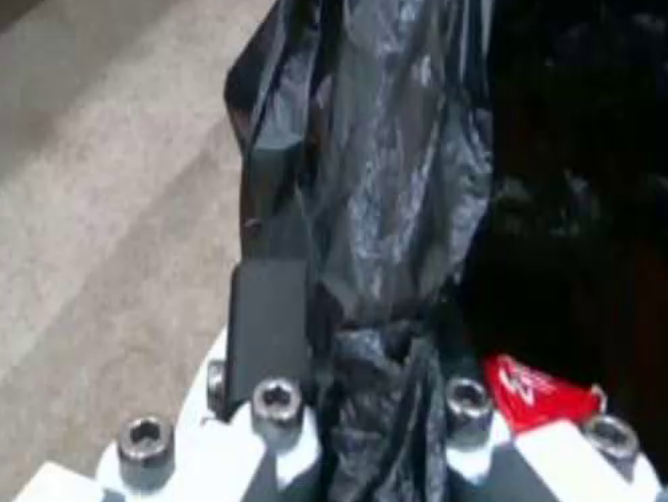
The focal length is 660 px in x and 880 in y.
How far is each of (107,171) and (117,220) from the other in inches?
2.39

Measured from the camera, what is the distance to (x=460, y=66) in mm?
119

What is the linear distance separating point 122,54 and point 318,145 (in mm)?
738

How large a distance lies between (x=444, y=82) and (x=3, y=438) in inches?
18.63

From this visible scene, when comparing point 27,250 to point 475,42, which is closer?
point 475,42

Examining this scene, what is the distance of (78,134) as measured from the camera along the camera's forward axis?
2.283 feet

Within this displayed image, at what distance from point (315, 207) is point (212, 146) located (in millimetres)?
620

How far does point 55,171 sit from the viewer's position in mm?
660

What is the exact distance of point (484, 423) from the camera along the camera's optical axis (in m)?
0.096

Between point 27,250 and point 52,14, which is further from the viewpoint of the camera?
point 52,14

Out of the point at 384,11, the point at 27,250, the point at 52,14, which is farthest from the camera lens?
the point at 52,14

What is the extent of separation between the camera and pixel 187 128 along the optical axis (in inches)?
28.91

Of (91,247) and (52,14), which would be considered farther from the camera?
(52,14)

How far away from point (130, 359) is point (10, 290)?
0.126 metres

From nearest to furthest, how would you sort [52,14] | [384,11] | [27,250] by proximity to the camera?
[384,11]
[27,250]
[52,14]

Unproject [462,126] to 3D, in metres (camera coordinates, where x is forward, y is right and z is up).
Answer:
(0.118, 0.022, 0.016)

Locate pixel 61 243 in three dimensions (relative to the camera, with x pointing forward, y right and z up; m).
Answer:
(0.603, -0.262, 0.005)

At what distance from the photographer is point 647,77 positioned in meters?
0.200

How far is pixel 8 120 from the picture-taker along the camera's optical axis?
2.269ft

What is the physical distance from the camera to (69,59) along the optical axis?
2.536 feet

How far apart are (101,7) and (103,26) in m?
0.037

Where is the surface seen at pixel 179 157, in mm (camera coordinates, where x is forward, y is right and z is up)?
(702, -170, 76)

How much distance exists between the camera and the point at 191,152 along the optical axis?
71.1 cm
